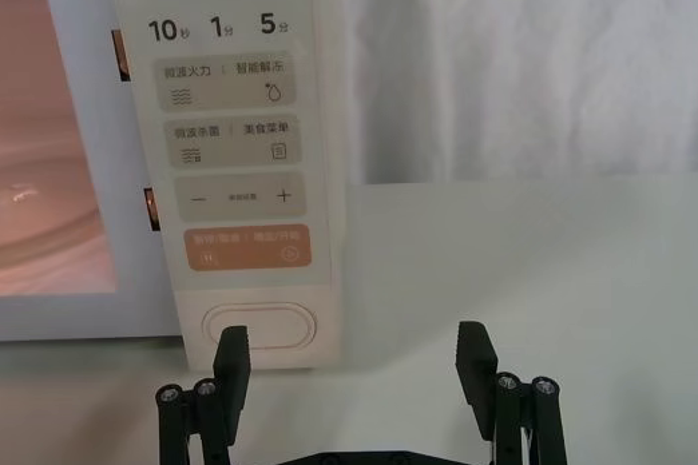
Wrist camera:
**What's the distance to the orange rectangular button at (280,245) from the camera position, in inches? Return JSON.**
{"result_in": 9.8}

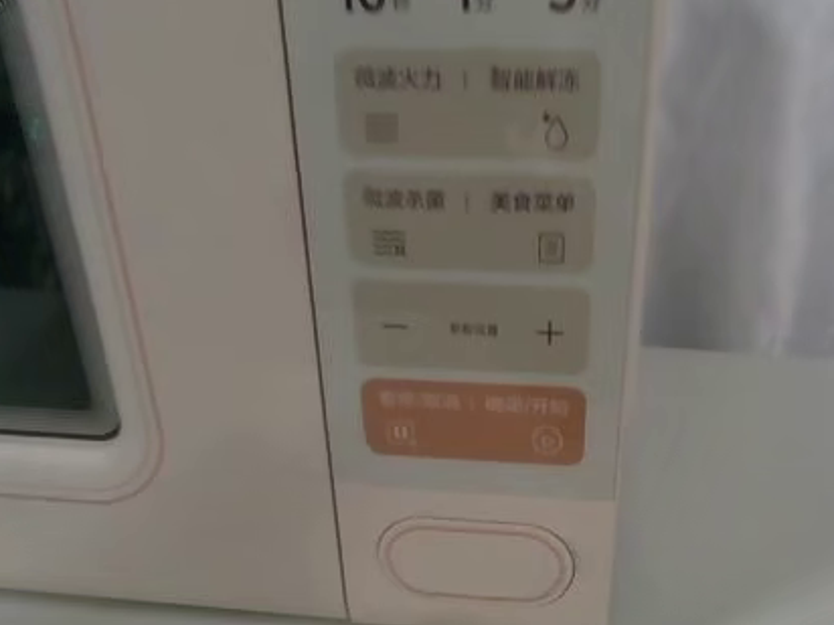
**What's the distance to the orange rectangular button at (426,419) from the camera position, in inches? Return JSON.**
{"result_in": 8.4}

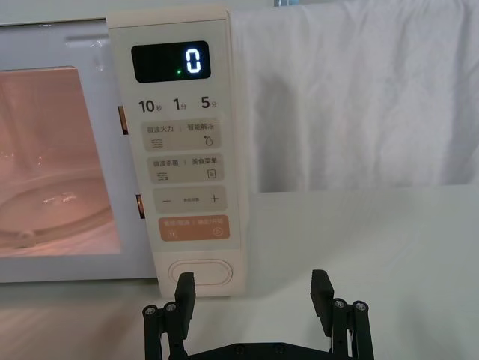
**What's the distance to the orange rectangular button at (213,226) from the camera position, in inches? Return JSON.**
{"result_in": 9.8}

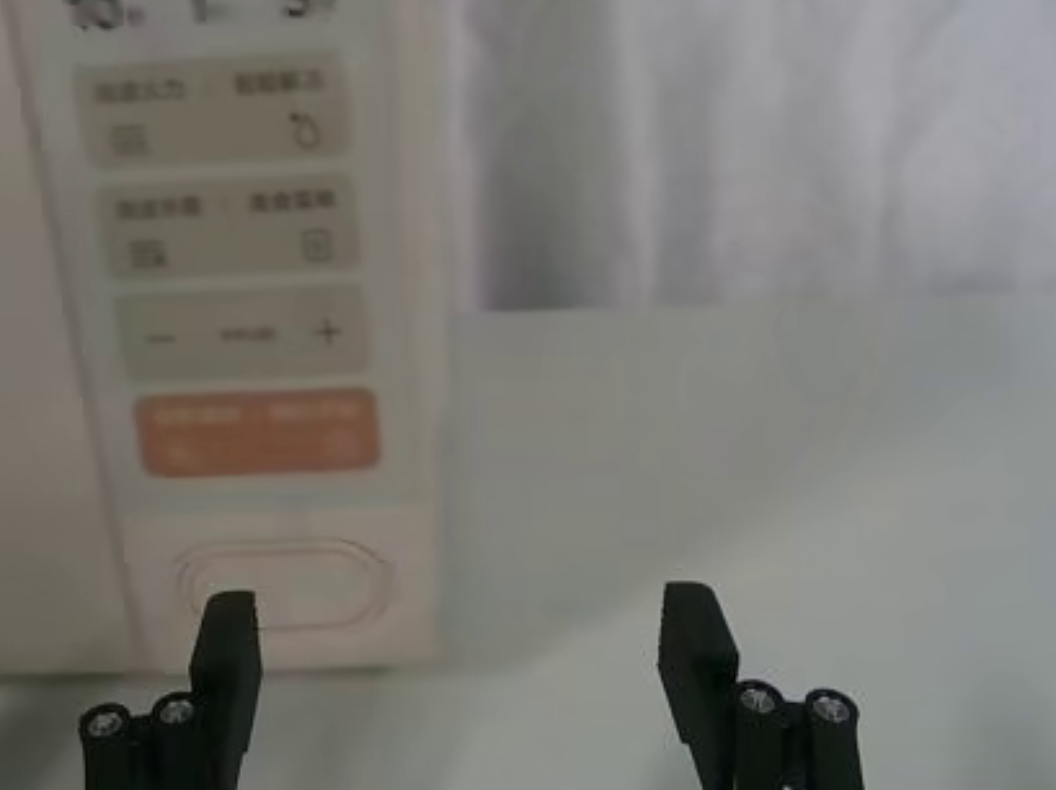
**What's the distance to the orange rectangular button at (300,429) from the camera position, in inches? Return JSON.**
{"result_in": 9.8}

